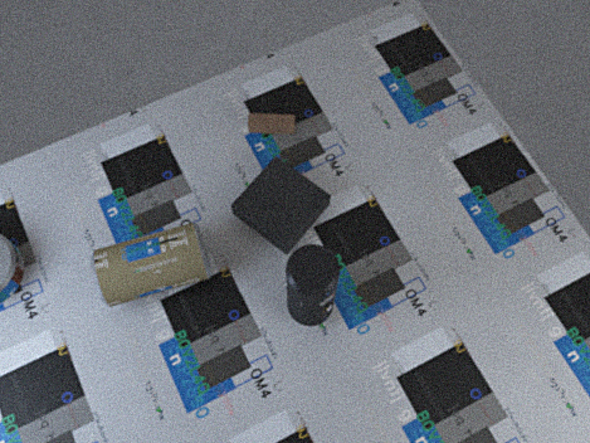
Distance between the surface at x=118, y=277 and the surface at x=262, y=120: 26.6 cm
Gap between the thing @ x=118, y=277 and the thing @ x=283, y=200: 4.5 cm
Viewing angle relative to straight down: 22 deg
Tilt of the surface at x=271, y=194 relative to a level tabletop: 0 deg
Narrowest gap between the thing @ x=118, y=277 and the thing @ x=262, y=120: 15.1 cm
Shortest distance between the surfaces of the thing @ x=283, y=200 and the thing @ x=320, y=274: 3.8 cm
